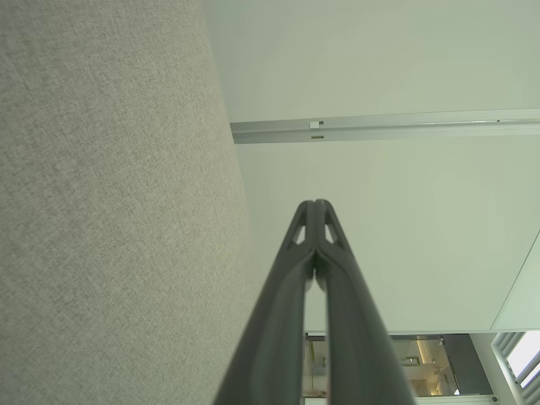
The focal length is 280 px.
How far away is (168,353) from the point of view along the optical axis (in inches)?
10.00

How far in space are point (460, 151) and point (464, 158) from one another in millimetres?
27

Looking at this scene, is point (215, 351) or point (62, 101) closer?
point (62, 101)

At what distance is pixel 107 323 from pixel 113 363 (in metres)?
0.03

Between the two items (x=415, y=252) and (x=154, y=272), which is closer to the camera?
(x=154, y=272)

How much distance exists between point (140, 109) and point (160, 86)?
3.9cm

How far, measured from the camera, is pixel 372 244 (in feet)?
3.03

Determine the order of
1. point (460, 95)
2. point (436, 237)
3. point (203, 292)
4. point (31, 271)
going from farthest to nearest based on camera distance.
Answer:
point (436, 237) → point (460, 95) → point (203, 292) → point (31, 271)

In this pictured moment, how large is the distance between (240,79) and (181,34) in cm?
43.6

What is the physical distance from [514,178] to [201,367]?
3.024ft

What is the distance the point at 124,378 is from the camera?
8.15 inches

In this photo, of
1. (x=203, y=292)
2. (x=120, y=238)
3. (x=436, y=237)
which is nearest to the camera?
(x=120, y=238)

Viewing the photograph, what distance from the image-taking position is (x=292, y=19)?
60.7 centimetres

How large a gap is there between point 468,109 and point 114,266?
0.81m

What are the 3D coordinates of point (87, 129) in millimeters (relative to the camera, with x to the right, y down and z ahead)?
(-110, -45, 178)

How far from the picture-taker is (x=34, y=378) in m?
0.15

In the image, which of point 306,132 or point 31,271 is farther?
point 306,132

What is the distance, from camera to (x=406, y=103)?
660mm

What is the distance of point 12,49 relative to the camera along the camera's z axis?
13.6 cm

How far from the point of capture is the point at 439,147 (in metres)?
0.70

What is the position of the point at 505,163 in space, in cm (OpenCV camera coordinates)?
(67.8, -11.2, 69.1)

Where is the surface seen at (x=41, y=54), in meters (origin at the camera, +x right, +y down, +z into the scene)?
(-0.118, -0.077, 0.149)

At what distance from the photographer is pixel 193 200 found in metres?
0.30
